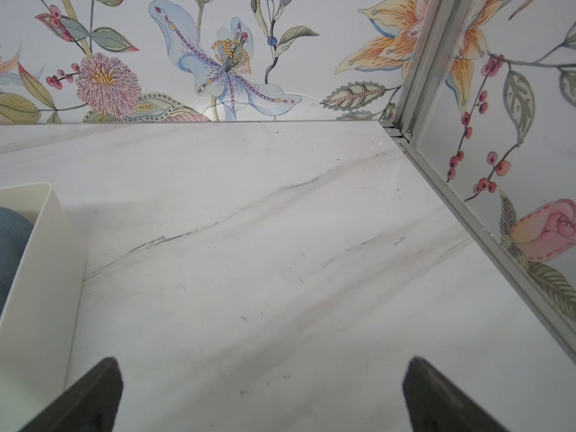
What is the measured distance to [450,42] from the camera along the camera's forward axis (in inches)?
16.06

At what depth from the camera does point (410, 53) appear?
1.468 feet

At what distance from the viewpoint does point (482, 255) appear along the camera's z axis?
27.5 cm

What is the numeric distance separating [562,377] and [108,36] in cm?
55.8

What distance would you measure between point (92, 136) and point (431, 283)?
41.4 centimetres

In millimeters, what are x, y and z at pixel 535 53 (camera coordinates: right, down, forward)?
(244, -152, 311)

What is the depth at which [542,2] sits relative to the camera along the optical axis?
0.303 m

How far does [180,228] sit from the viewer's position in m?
0.260

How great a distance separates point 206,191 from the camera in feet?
0.988

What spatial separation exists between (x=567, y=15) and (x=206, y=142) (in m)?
0.376

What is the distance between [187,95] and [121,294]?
0.325m

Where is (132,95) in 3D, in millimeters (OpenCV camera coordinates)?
(-239, -172, 419)

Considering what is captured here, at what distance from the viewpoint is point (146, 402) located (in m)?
0.164

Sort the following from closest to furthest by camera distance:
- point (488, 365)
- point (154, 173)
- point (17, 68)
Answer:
point (488, 365) < point (154, 173) < point (17, 68)

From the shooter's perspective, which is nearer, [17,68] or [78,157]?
[78,157]

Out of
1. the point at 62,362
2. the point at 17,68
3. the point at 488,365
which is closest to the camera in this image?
the point at 62,362

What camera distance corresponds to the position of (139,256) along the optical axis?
0.234 metres

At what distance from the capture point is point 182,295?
213 mm

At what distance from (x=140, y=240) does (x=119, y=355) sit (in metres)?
0.095

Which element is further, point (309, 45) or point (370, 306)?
point (309, 45)

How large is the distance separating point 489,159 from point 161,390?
403 millimetres

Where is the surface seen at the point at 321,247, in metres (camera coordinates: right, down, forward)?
(0.028, 0.025, 0.262)

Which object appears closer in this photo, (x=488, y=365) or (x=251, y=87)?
(x=488, y=365)
